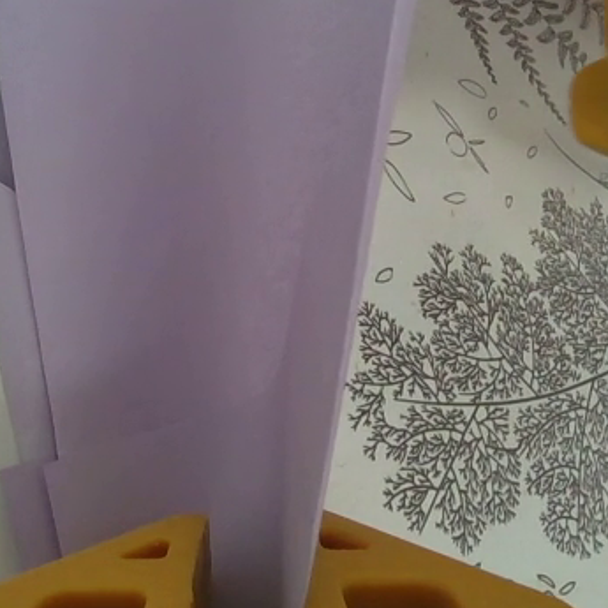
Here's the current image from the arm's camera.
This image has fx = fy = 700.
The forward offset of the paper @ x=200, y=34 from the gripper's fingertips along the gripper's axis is 59 millimeters.
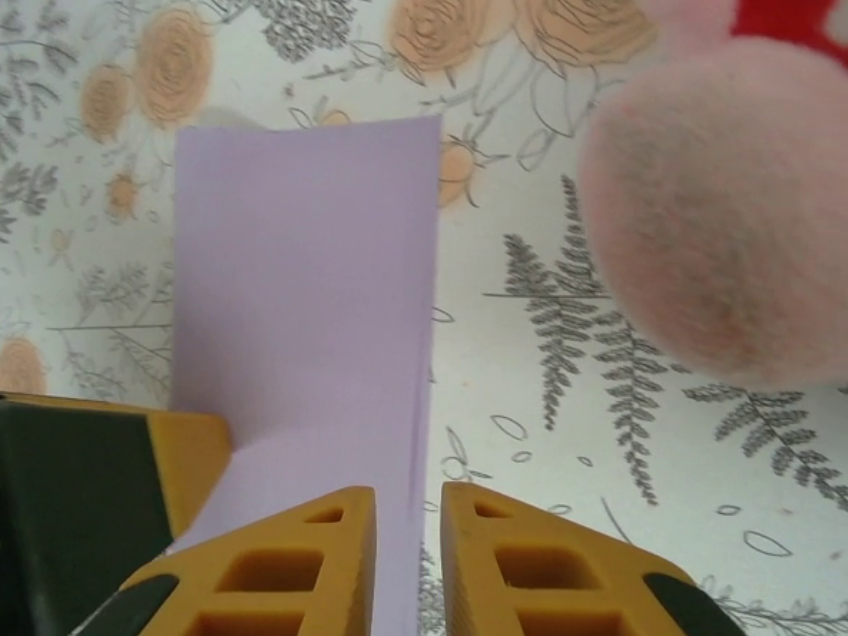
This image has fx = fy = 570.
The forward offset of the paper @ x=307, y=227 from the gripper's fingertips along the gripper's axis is 99 millimeters.
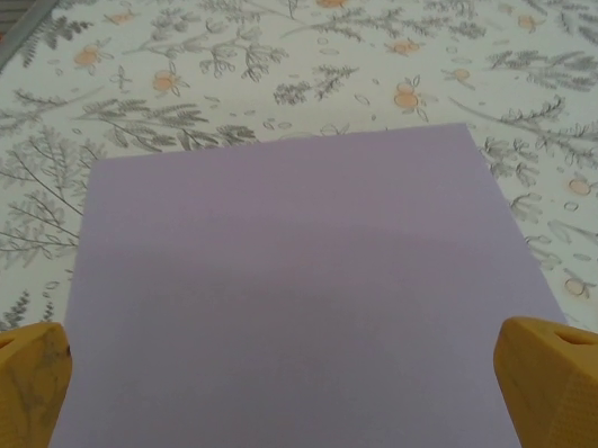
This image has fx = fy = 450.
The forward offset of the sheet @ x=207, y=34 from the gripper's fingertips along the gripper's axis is 233 millimeters.
